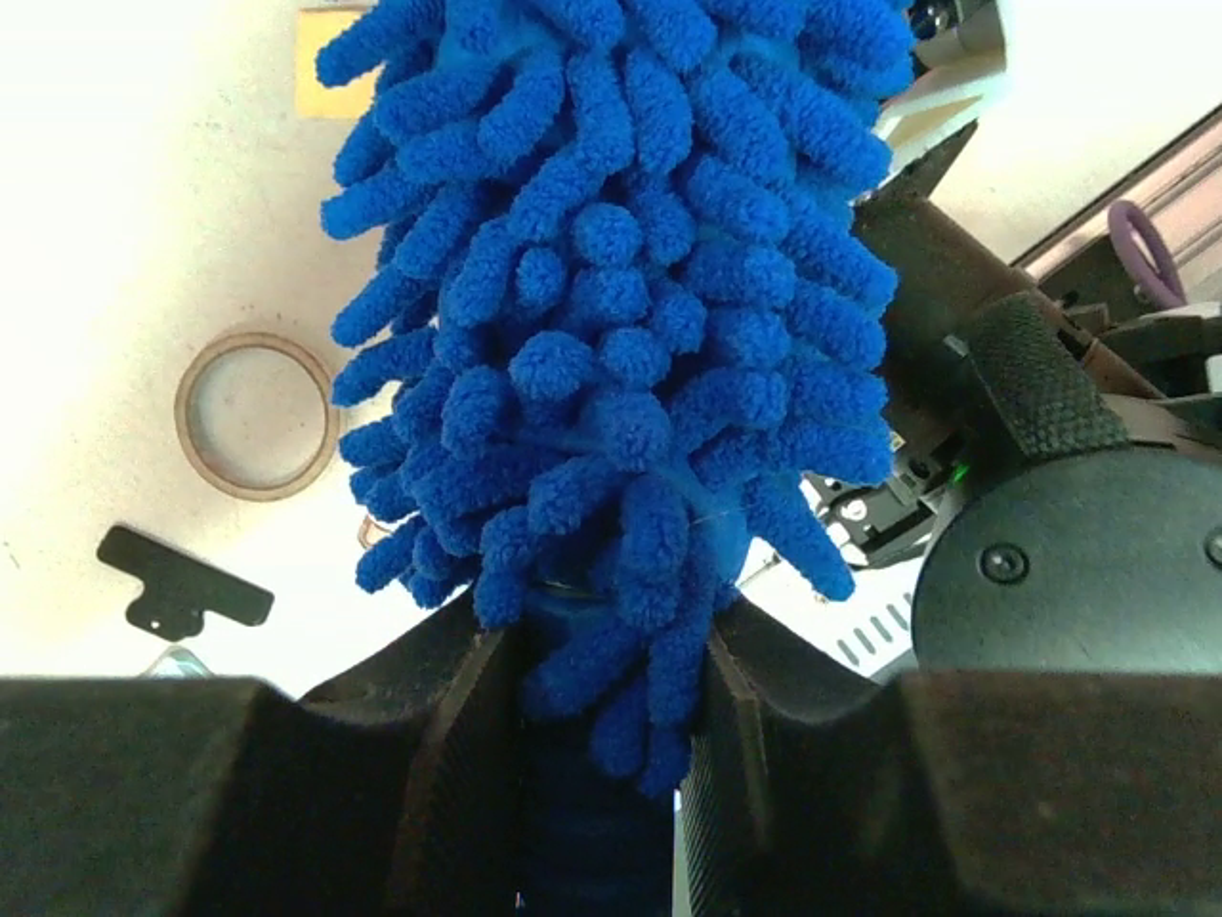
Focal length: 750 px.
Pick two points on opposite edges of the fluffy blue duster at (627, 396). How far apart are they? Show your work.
Real span ≈ 9.1 cm
Opposite edges: (335, 396), (884, 396)
Span in pixels = 884 - 335 = 549 px
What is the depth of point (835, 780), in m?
0.049
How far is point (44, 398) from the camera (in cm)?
41.9
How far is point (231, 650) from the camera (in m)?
0.431
